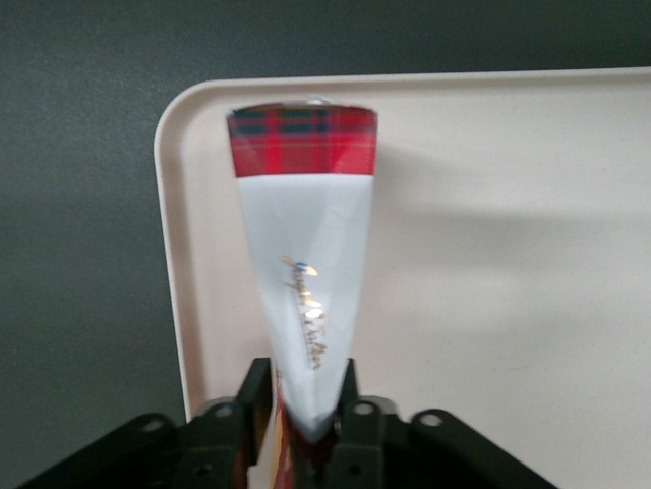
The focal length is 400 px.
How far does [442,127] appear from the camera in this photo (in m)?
0.20

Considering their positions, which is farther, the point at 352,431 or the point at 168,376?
the point at 168,376

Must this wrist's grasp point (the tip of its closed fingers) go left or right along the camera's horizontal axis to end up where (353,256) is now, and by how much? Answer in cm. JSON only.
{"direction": "right", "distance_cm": 1.9}

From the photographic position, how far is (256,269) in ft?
0.38

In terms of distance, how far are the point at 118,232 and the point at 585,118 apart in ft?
0.83

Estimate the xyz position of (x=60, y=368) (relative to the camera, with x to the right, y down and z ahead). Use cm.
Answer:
(-15.4, 6.8, 22.5)

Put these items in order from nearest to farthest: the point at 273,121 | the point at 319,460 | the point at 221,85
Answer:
the point at 273,121 → the point at 319,460 → the point at 221,85

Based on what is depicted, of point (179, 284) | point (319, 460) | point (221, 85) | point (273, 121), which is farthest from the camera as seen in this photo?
point (179, 284)

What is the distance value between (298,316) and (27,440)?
0.23m

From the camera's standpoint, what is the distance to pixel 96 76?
0.20m

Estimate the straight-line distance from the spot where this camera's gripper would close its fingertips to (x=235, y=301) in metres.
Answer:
0.07

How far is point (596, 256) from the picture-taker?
0.718 feet

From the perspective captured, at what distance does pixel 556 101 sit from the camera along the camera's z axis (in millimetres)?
202

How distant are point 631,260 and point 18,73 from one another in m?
0.34

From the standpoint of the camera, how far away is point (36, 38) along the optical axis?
19.2 cm

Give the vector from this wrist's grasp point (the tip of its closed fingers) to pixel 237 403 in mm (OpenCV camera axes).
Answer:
(-16, -5, -42)

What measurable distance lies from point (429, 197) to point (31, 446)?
0.898 ft

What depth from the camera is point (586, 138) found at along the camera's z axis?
0.21 metres

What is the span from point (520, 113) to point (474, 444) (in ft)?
0.56

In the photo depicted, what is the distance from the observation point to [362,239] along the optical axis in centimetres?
11.4

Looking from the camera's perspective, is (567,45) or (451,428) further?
(567,45)

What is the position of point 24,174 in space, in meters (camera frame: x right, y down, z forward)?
(-0.158, -0.039, 0.204)

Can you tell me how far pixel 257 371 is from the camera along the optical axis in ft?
0.48

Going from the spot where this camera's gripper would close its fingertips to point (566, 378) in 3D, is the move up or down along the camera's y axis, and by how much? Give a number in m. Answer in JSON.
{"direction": "down", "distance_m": 0.024}

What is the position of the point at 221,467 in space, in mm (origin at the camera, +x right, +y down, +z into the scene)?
(-24, 48, 86)

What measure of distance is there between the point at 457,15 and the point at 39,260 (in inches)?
9.96

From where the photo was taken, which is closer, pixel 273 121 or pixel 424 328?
pixel 273 121
